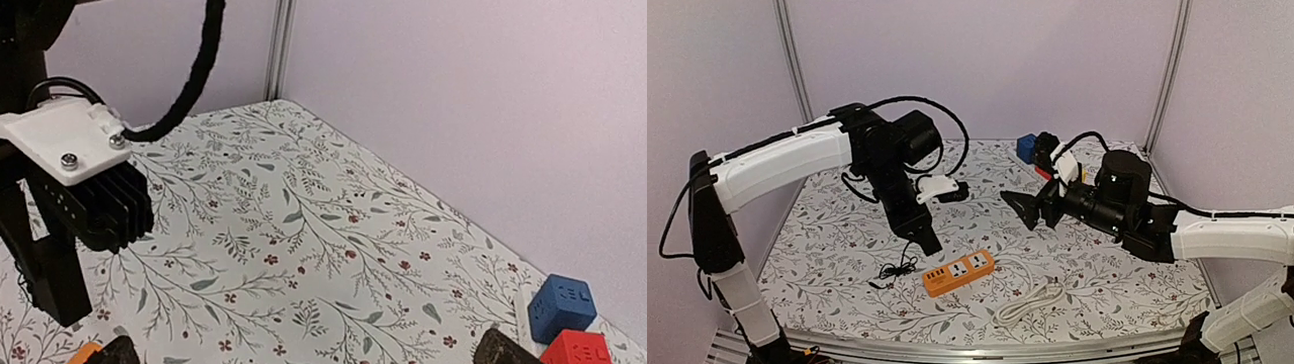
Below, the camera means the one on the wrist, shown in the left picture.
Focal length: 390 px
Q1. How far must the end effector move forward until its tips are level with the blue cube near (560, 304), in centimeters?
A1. around 17.8 centimeters

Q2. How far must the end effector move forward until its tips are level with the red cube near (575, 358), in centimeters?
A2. around 10.9 centimeters

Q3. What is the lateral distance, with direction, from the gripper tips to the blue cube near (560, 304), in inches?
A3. right: 10.9 inches

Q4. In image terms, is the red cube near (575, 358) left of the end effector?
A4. no

